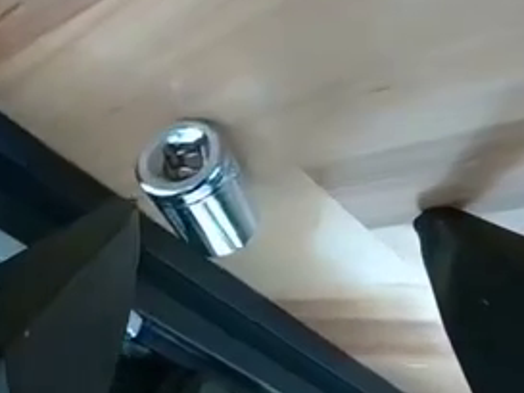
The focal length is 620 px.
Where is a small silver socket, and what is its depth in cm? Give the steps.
Position in the image: (192, 179)
Opposite edges: (154, 203), (236, 178)
Size in pixels = sqrt((236 - 154)^2 + (203 - 178)^2) = 86 px
True size ≈ 1.3 cm
Depth = focal length * true size / size in pixels = 620 * 1.3 / 86 = 9.4 cm
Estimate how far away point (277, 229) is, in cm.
11.9
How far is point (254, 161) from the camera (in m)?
0.101
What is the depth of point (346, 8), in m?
0.069
